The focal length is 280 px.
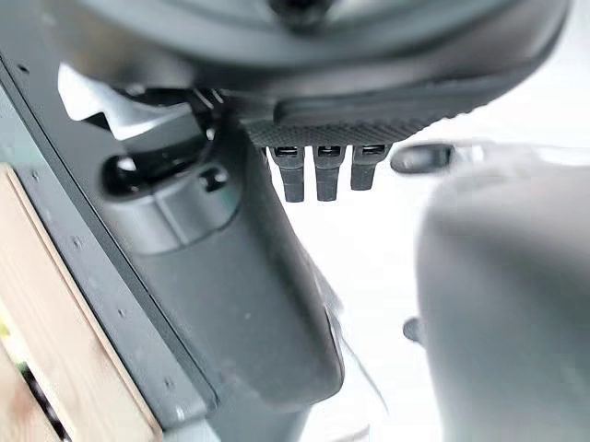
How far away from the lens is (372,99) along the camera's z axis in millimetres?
61

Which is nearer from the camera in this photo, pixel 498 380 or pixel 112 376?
pixel 498 380

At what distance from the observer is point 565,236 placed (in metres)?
0.130

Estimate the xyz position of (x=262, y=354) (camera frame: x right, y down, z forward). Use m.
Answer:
(-0.008, 0.038, 0.083)

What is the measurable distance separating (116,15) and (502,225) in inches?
7.85

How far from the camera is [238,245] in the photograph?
0.062 meters

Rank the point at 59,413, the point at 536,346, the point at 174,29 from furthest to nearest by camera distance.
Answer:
1. the point at 59,413
2. the point at 536,346
3. the point at 174,29

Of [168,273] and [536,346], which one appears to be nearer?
[168,273]

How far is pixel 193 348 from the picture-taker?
1.112 ft

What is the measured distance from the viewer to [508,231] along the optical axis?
158 millimetres

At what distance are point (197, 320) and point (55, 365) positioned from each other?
0.337 meters

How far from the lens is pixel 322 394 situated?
0.349ft

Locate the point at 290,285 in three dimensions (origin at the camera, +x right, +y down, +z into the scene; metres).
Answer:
(0.000, 0.016, 0.078)

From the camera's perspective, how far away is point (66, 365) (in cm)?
29.7

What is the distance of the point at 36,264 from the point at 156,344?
167 millimetres

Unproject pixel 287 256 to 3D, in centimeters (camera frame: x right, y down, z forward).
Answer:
(-0.1, 0.7, 7.5)

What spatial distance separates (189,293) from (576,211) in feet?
0.624

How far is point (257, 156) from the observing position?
0.216 ft

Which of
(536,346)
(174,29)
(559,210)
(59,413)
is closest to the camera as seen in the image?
(174,29)

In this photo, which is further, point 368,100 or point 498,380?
point 498,380

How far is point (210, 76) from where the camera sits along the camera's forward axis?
5.0 cm

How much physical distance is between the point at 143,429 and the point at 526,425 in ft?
1.181

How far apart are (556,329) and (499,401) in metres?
0.095
